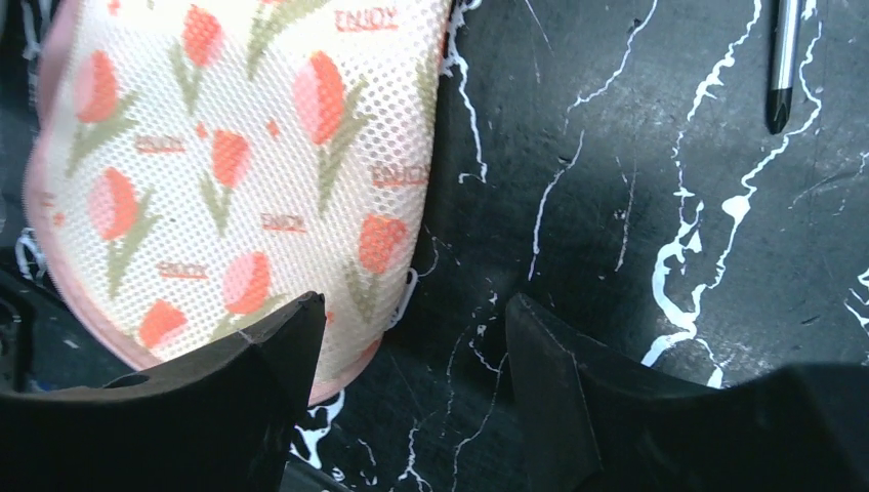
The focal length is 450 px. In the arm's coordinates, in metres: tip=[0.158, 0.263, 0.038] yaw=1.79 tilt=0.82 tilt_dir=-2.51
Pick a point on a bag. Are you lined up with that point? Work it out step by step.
Bag: pixel (228, 171)
Going straight down, the gripper lands at: (442, 286)
Gap right in the picture ≈ -0.078 m
Gap up in the picture ≈ 0.045 m
Picture right, in the arm's axes = (cos(yaw), sin(yaw)) = (cos(1.79), sin(1.79)) = (-0.217, 0.976)
Picture up, in the arm's axes = (-sin(yaw), cos(yaw)) = (-0.976, -0.217)
Move = gap right * picture right + gap up * picture up = -0.078 * (-0.217, 0.976) + 0.045 * (-0.976, -0.217) = (-0.027, -0.086) m
Target = tip + move = (0.158, 0.263) + (-0.027, -0.086) = (0.131, 0.177) m
Length of the move = sqrt((-0.027)^2 + (-0.086)^2) = 0.090 m
Lined up (within 0.02 m)? 0.090 >= 0.02, so no
